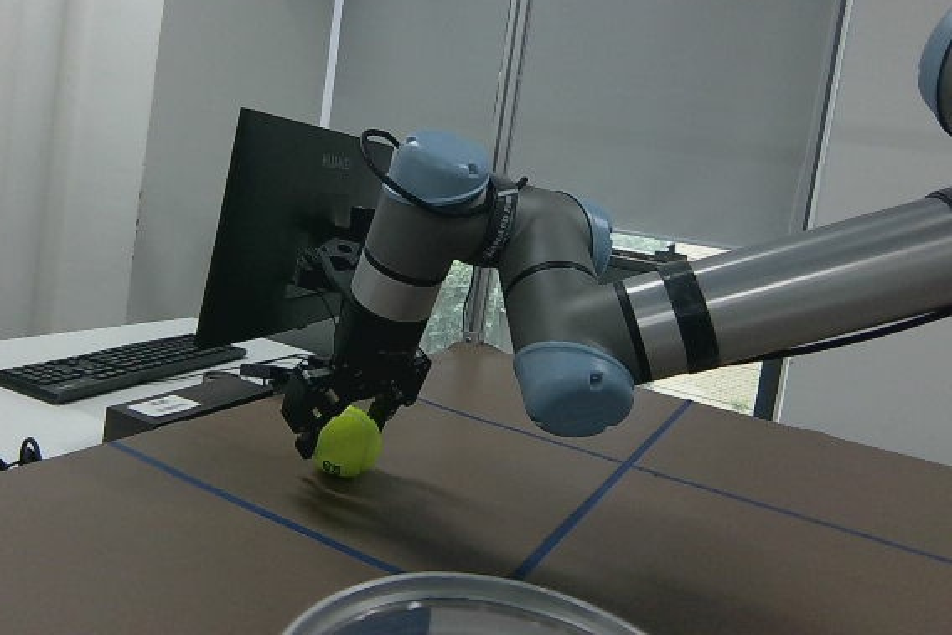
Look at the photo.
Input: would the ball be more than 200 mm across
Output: No
